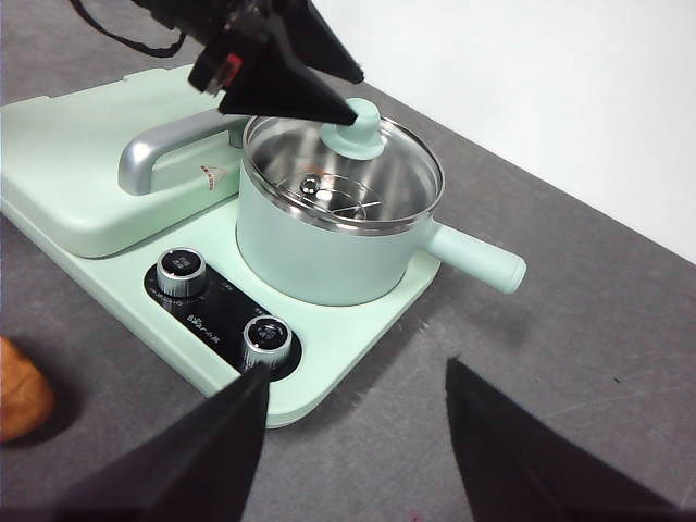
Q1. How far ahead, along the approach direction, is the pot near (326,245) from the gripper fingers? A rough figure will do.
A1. 22 cm

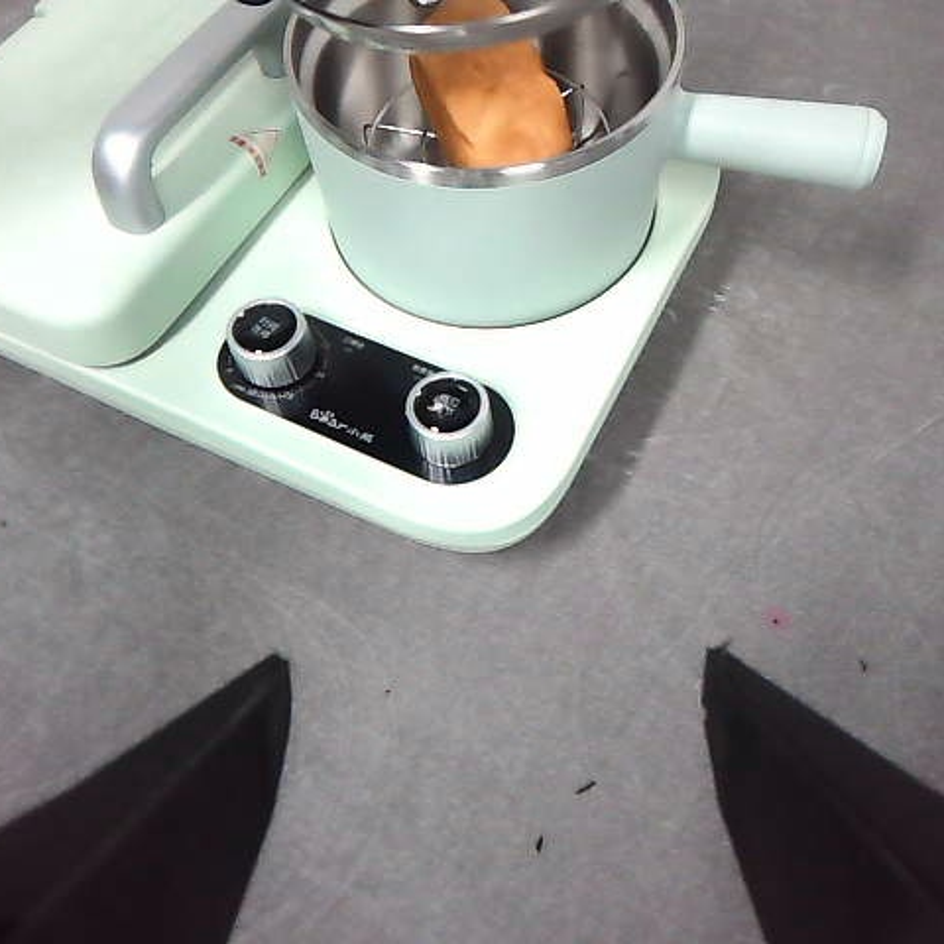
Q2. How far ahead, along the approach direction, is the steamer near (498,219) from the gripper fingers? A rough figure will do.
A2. 24 cm

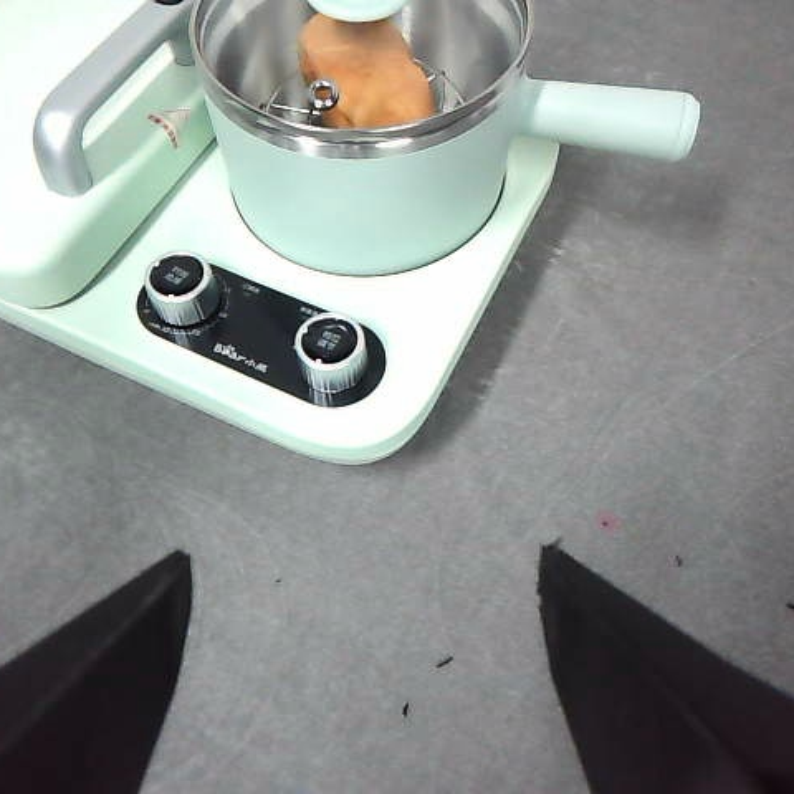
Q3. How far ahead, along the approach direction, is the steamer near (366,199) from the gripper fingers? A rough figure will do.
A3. 24 cm

